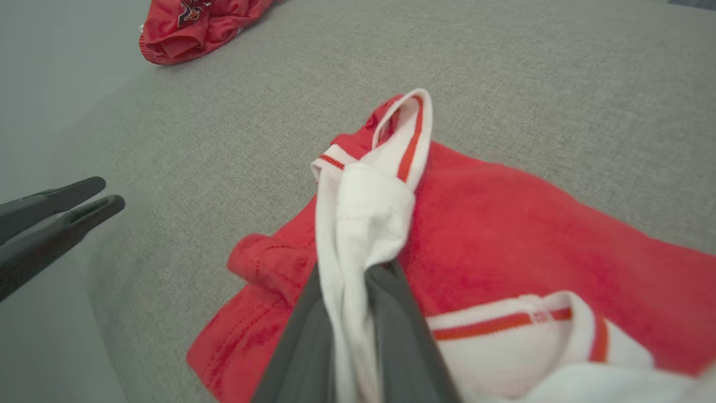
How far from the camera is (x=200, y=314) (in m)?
0.161

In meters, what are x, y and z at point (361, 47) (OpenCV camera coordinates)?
(0.002, -0.136, 0.268)

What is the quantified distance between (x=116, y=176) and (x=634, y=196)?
0.361 meters

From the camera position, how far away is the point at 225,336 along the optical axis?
0.435 feet

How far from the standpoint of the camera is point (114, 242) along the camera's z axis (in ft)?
0.707

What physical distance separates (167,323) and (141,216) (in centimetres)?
9.5

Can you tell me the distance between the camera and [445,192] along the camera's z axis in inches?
5.25

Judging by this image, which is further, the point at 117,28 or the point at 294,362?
the point at 117,28

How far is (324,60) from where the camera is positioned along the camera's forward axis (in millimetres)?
268

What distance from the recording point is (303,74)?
0.858 ft

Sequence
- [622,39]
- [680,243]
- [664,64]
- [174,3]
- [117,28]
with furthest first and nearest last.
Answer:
[117,28]
[174,3]
[622,39]
[664,64]
[680,243]

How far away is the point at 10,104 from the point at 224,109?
0.792m

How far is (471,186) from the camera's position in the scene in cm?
13.4

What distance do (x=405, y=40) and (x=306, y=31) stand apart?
0.118 meters

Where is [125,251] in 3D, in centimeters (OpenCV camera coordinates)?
(-16.8, 3.6, 20.7)

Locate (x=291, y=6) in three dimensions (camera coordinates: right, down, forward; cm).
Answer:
(-8.5, -24.8, 38.1)

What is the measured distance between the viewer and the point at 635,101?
0.168 metres

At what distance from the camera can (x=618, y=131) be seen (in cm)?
15.8

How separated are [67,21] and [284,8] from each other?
66.0 centimetres

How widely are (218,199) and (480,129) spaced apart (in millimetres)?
172

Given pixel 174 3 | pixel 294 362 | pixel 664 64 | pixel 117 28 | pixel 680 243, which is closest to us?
pixel 294 362

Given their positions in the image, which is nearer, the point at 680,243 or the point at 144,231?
the point at 680,243

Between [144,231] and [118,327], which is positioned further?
[144,231]
